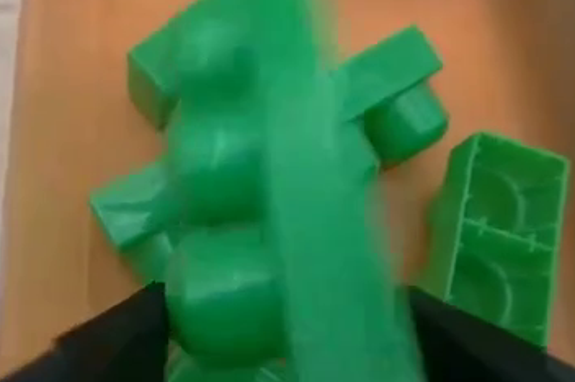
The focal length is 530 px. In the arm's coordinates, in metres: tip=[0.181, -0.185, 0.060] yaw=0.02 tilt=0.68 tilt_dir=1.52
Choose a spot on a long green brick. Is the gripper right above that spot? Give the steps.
Long green brick: at (273, 224)
Spot straight below the gripper: (286, 299)
Error right in the image ≈ -0.004 m
Error up in the image ≈ 0.013 m
Image right, in the arm's axes = (cos(yaw), sin(yaw)) = (cos(0.02), sin(0.02)) = (1.000, 0.020)
Image up, in the arm's axes = (-sin(yaw), cos(yaw)) = (-0.020, 1.000)
Move = error right × image right + error up × image up = -0.004 × (1.000, 0.020) + 0.013 × (-0.020, 1.000) = (-0.004, 0.013) m
New position = tip + move = (0.181, -0.185) + (-0.004, 0.013) = (0.177, -0.172) m
Length of the move = √((-0.004)² + 0.013²) = 0.014 m
Lined up (within 0.02 m)? 0.014 < 0.02, so yes
